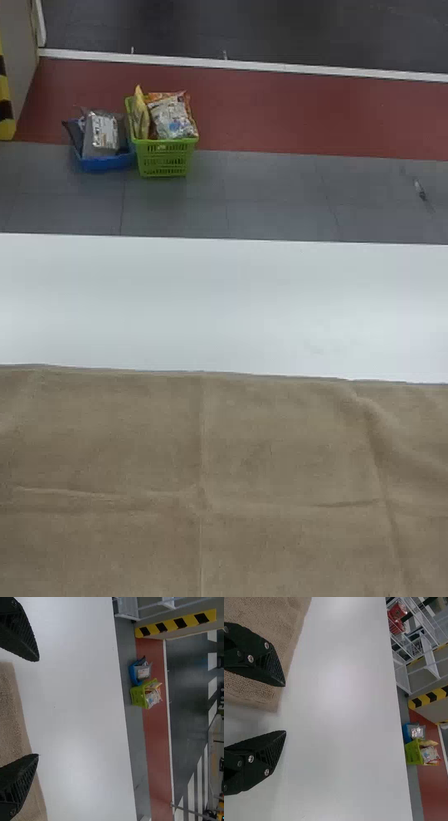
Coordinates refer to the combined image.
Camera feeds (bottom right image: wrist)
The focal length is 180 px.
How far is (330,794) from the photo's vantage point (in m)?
0.23

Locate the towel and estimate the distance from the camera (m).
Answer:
(259, 695), 0.218 m

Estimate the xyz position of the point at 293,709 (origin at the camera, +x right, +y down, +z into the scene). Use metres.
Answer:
(-0.054, 0.000, 0.242)

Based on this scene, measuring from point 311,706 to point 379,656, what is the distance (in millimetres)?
257

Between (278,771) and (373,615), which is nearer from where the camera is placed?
(278,771)

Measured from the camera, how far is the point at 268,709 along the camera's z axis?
0.720 ft

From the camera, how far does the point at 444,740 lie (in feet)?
8.92

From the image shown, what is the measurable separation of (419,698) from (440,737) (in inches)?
35.52

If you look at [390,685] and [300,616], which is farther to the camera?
[390,685]

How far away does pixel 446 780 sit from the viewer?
2.30 m

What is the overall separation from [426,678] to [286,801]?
233.3 cm

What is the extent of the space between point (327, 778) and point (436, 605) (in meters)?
7.12

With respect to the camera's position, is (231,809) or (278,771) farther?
(278,771)

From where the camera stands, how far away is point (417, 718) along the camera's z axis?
2341mm

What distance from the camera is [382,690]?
0.40 m

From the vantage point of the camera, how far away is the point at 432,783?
6.669ft

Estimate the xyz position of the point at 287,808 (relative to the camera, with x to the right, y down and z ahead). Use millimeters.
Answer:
(-51, 104, 195)

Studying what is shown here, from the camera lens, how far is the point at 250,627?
9.41 inches
